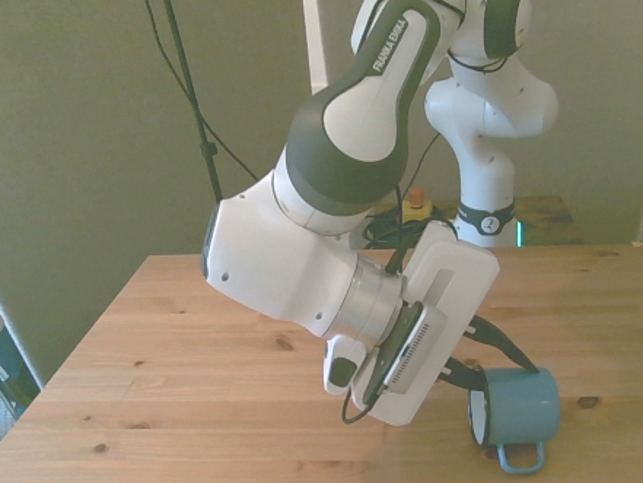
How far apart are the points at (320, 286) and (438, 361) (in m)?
0.143
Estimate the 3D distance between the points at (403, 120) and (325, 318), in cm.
18.3
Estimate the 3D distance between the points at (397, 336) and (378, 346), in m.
0.028
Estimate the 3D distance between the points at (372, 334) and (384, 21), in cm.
28.8
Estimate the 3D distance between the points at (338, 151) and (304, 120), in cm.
4.1
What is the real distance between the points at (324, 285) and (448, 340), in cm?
13.6
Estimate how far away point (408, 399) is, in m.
0.574
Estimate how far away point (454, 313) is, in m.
0.547
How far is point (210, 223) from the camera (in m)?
0.485
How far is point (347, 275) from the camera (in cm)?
50.7
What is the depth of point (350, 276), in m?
0.507
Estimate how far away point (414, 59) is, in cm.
53.0
